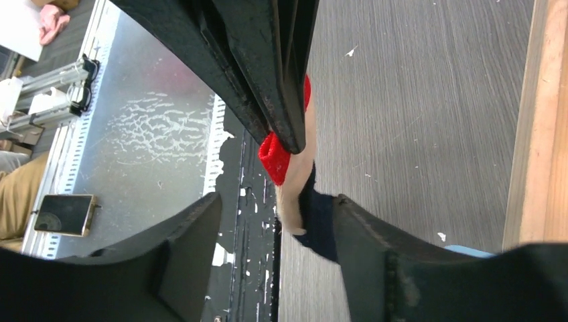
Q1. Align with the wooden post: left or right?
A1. Right

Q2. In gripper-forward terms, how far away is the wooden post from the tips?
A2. Roughly 2.0 inches

